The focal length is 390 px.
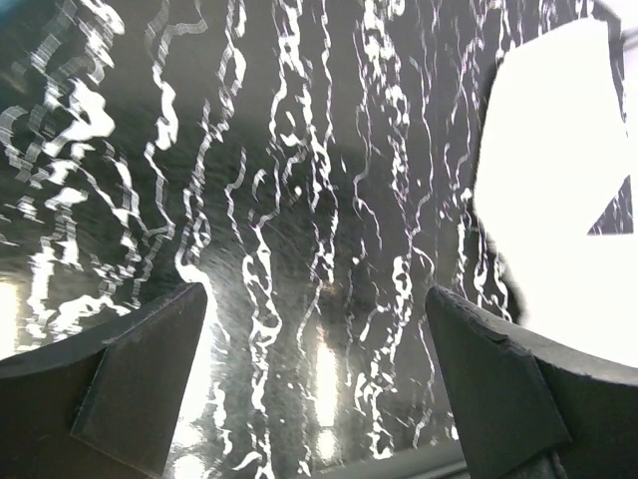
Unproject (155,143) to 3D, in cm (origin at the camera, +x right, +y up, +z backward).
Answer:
(-12.9, 7.8, -30.1)

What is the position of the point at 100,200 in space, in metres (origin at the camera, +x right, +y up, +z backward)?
(-0.159, 0.031, -0.279)

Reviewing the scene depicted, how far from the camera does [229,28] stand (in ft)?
1.111

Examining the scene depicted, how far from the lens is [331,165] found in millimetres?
382

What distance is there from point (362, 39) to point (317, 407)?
1.237 ft

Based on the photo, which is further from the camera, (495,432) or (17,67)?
(17,67)

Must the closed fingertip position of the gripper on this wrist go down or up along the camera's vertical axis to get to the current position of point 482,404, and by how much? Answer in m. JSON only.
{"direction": "down", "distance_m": 0.023}

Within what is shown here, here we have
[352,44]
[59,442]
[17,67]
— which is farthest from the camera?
[352,44]

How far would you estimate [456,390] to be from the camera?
12.2 centimetres

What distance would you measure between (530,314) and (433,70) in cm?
34.8

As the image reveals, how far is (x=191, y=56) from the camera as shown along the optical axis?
0.320 metres

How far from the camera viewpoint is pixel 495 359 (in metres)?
0.093

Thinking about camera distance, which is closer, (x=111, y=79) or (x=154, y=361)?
(x=154, y=361)

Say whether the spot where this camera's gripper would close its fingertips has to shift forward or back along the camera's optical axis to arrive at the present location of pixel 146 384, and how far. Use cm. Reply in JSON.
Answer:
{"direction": "back", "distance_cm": 5.1}

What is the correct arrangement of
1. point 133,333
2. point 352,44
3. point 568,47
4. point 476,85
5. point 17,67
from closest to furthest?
point 133,333 < point 17,67 < point 352,44 < point 476,85 < point 568,47

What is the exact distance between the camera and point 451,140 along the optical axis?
0.473m

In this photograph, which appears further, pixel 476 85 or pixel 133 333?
pixel 476 85

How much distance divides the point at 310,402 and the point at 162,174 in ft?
0.770

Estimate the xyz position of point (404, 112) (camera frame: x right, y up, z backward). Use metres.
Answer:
(0.094, 0.147, -0.437)

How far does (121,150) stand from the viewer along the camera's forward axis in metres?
0.288

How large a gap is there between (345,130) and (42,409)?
36.7cm

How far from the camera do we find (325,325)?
1.201 ft

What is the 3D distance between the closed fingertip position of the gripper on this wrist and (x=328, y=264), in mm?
223

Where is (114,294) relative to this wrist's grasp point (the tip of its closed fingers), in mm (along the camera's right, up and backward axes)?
(-147, -18, -130)

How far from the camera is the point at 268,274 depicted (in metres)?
0.341

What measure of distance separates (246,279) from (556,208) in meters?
0.494

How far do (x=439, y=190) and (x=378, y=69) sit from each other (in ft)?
0.499
